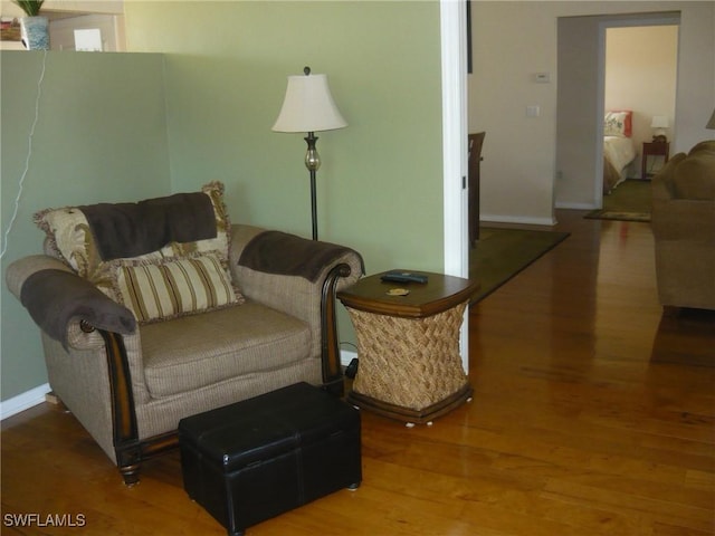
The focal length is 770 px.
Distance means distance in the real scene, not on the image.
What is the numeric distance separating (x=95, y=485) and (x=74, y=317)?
65 cm

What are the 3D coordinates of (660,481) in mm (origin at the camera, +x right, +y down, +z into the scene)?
(1037, 732, 2623)

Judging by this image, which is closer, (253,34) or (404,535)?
(404,535)

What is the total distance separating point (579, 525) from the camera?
2379 millimetres

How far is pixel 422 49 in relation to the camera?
330cm

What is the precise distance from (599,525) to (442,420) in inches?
35.3

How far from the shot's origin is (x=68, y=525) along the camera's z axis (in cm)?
248

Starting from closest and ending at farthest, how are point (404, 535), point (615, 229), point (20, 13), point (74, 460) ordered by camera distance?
point (404, 535)
point (74, 460)
point (20, 13)
point (615, 229)

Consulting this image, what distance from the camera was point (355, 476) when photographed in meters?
2.62

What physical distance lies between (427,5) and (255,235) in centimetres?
125

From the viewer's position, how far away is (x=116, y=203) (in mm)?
3436

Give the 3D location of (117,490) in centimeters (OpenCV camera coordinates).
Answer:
(-84, 78, 269)

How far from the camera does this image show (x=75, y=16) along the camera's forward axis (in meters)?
4.96

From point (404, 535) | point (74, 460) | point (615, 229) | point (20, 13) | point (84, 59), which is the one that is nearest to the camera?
point (404, 535)

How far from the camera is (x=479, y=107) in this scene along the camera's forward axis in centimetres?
730

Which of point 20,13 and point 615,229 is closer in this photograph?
point 20,13

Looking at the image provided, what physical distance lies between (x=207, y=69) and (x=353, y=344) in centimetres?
159

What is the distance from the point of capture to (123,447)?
2672 mm

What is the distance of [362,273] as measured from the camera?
319 centimetres

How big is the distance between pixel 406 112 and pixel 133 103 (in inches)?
56.7

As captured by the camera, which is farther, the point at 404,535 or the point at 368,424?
the point at 368,424

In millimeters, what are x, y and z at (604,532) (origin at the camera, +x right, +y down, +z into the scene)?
(755, 806, 2340)

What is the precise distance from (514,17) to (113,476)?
565 centimetres
